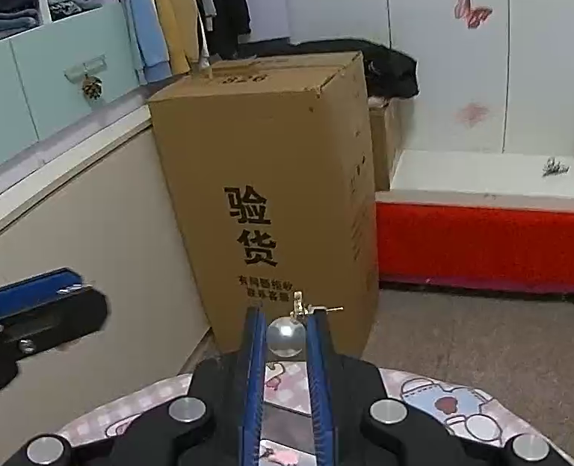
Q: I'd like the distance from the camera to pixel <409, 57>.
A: 1.279 m.
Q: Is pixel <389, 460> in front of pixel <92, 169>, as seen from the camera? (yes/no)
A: Yes.
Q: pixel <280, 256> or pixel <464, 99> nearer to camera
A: Pixel <280, 256>.
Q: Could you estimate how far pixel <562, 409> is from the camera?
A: 1.018 m.
